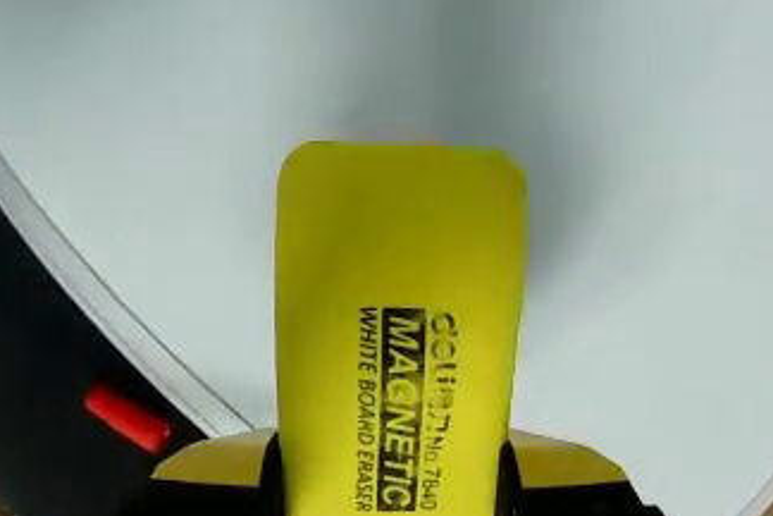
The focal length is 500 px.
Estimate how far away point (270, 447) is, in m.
0.088
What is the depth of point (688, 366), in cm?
17.2
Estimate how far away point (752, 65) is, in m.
0.165
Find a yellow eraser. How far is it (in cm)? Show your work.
Position in the image: (402, 237)
Edge pixels: (277, 375), (511, 381)
Size in pixels = √((511 − 277)² + (381 − 375)²) = 234 px
Physical size ≈ 4.2 cm
Distance = focal length × physical size ÷ size in pixels = 500 × 4.2 ÷ 234 = 9.0 cm
